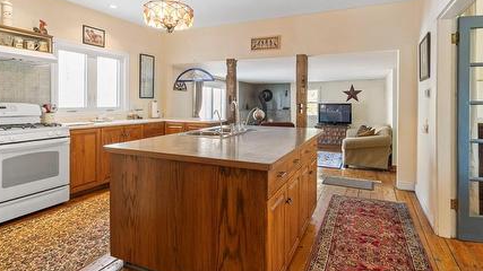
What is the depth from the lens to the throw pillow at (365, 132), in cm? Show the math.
Edge pixels: (356, 133), (375, 131)
Physical size across the line of sight: about 38.2 cm
Apparent size = sqrt((375 - 356)^2 + (133 - 131)^2) = 19 px
Focal length: about 270 px
Depth = focal length * physical size / apparent size = 270 * 38.2 / 19 = 542.8 cm
